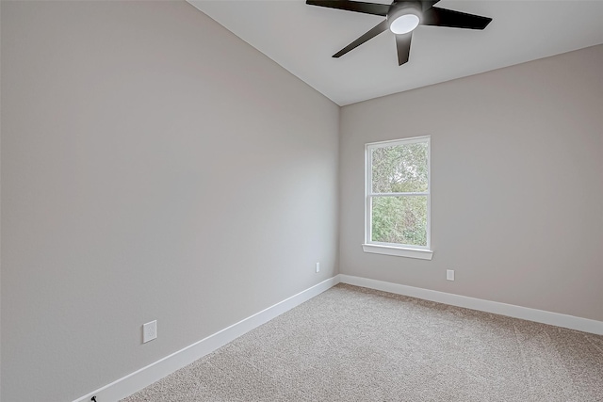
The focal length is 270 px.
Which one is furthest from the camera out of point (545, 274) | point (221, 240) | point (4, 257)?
point (545, 274)

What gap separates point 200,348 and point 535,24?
3.64 metres

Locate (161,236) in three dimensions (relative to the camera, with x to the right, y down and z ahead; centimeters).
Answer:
(-95, 24, 185)

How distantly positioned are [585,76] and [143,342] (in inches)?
166

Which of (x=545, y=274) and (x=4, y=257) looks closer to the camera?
(x=4, y=257)

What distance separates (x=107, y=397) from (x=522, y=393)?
2491 mm

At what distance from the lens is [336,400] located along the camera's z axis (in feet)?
5.38

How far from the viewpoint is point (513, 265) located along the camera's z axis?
2840 mm

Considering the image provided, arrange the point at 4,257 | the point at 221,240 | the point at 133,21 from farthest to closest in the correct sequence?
the point at 221,240
the point at 133,21
the point at 4,257

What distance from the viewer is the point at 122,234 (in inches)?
65.1

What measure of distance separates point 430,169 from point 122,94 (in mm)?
3137

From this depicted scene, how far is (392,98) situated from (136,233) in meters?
3.27

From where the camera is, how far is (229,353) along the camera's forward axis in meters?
2.14

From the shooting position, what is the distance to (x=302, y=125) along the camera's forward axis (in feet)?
10.7

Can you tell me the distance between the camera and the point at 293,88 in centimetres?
310

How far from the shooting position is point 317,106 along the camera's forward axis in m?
3.55

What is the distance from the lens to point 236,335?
2.37m

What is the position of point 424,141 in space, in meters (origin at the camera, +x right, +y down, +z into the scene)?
(1.53, -0.74, 3.41)

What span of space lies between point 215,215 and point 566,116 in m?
3.35

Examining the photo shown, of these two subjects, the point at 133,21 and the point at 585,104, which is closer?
the point at 133,21

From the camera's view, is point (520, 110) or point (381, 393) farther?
point (520, 110)

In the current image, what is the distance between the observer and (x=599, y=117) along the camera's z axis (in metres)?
2.46

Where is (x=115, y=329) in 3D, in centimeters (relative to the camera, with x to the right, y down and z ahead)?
(-110, 76, 162)
